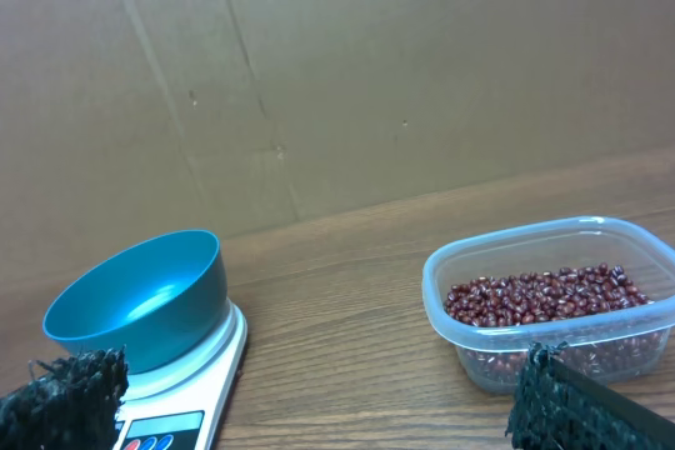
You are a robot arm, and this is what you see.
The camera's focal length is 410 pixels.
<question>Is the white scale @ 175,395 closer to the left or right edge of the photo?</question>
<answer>left</answer>
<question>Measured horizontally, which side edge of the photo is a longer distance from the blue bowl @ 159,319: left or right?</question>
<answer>right</answer>
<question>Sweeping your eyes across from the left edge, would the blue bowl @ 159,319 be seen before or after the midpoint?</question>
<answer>before</answer>
